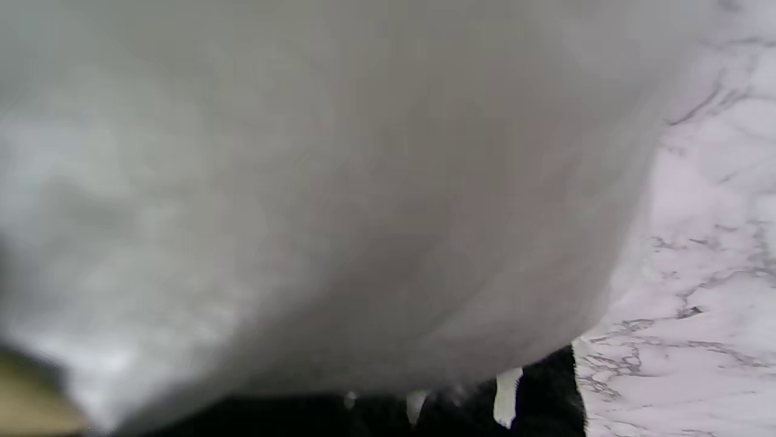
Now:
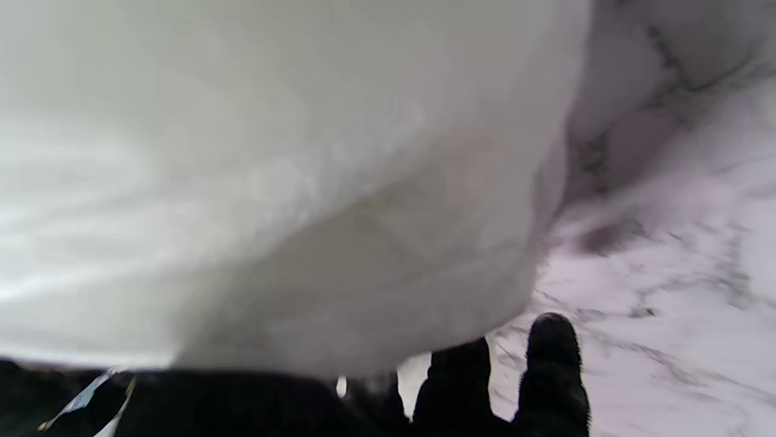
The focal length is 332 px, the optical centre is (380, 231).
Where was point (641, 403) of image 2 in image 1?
[715, 394]
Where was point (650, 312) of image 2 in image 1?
[696, 310]
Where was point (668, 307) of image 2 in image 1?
[714, 302]
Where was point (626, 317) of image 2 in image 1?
[674, 318]
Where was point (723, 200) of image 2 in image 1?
[734, 203]
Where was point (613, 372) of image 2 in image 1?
[678, 371]
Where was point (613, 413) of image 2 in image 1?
[690, 408]
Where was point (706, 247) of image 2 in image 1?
[732, 245]
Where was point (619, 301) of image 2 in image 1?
[662, 307]
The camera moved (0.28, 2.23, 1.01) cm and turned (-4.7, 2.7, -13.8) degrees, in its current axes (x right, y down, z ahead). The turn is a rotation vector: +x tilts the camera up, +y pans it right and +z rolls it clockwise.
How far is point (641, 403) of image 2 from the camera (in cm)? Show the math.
Same point in image 1: (715, 394)
Lens distortion: too large to triangulate
Depth ≈ 25.8 cm
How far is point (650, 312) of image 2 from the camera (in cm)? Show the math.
Same point in image 1: (696, 310)
Lens distortion: small
Without the rotation = (696, 310) rotated by (4.7, -2.7, 13.8) degrees = (638, 346)
Parallax in y = 346 - 312 = 34 px
Pixels from centre = 346 - 231 = 115 px
Depth = (focal length · move down - pixels from centre · move ahead) / parallax = (332 · 2.23 - 115 · 1.01) / 34 = (740.36 - 116.15) / 34 = 624.21 / 34 = 18.4 cm
